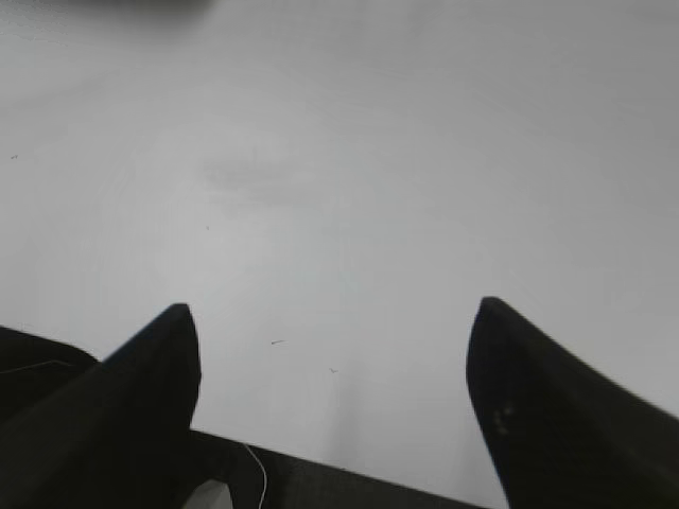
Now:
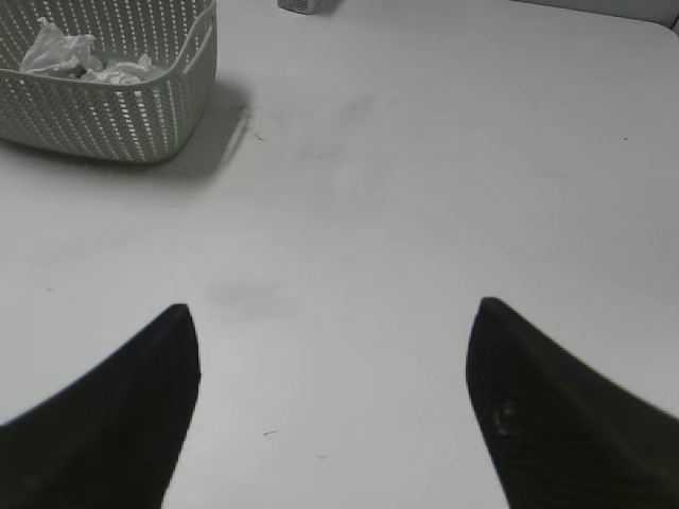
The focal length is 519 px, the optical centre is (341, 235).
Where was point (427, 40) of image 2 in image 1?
out of view
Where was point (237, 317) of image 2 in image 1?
[240, 208]
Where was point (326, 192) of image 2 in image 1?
[357, 30]
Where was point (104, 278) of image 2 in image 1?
[75, 146]
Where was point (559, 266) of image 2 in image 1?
[650, 154]
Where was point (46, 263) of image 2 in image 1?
[1, 122]
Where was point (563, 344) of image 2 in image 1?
[633, 258]
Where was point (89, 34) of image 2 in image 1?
out of view
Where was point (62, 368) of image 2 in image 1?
[38, 261]
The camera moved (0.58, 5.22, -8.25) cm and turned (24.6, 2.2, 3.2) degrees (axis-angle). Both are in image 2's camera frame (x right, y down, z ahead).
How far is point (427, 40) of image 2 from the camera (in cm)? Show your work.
In image 1: out of view, so can't triangulate
Depth ≈ 53.7 cm
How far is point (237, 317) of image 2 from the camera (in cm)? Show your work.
In image 1: (240, 208)
Lens distortion: small
Corrected for the turn = (240, 208) rotated by (-24.6, -2.2, -3.2) degrees = (215, 449)
Disparity in y = 449 − 317 = 132 px
Pixels from centre = 449 − 235 = 214 px
Depth = (focal length × move down − pixels from centre × move ahead) ÷ disparity = (519 × 5.22 − 214 × (-8.25)) ÷ 132 = (2709.18 − (-1765.5)) ÷ 132 = 4474.68 ÷ 132 = 33.9 cm
